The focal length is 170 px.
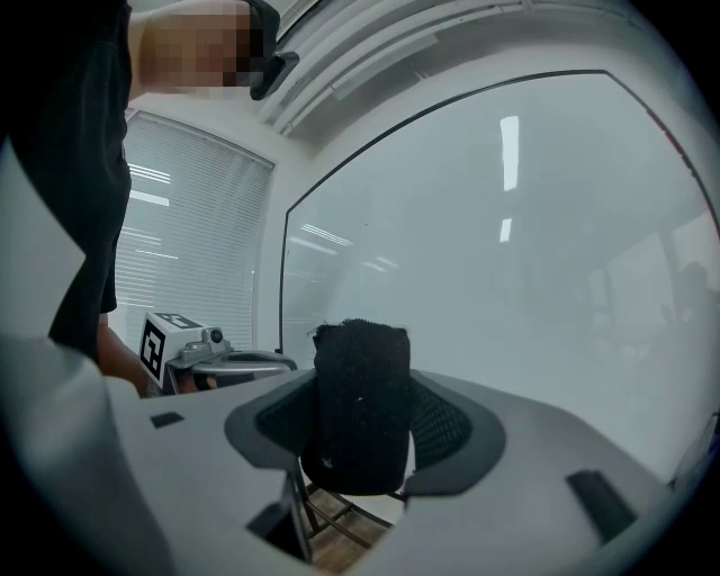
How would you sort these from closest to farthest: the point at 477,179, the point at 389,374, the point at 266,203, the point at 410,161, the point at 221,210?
the point at 389,374 → the point at 477,179 → the point at 410,161 → the point at 221,210 → the point at 266,203

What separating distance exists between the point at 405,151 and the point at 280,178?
114.1 cm

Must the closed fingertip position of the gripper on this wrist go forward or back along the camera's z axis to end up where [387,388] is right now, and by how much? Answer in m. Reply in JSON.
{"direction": "back", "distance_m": 0.022}

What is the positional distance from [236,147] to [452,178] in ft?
4.532

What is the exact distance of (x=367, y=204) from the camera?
1.252ft

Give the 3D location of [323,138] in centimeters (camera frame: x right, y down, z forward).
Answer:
(-36.6, -139.3, 127.0)

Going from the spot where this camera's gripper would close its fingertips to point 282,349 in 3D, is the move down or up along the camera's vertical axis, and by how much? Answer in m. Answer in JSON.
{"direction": "down", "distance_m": 0.176}

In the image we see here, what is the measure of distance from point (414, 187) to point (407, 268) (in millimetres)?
170

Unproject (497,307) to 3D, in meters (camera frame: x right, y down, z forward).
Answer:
(0.188, 0.028, 0.199)

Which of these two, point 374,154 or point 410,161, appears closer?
point 410,161

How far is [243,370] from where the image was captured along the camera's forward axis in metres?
0.138

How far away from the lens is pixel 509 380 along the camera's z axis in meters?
0.172

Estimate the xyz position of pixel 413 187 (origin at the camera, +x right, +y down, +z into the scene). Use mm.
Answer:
(103, -203, 308)

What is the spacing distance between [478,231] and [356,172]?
0.370 meters

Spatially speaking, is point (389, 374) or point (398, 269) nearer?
point (389, 374)

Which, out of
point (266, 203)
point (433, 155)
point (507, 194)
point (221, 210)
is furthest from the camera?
point (266, 203)

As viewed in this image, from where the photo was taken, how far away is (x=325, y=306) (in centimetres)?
43.0

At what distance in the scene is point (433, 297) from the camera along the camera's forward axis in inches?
10.28

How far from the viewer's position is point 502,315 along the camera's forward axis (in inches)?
7.61

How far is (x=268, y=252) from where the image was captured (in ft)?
3.110

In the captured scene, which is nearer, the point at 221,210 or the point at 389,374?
the point at 389,374

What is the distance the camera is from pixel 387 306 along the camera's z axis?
1.027 ft

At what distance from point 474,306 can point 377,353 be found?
200mm

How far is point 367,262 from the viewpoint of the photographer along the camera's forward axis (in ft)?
1.178

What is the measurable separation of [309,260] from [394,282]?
1.010 feet

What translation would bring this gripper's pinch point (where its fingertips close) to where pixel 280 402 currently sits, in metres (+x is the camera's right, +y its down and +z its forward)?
(-0.029, -0.002, -0.044)

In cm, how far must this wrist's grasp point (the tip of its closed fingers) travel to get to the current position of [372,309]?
22.9
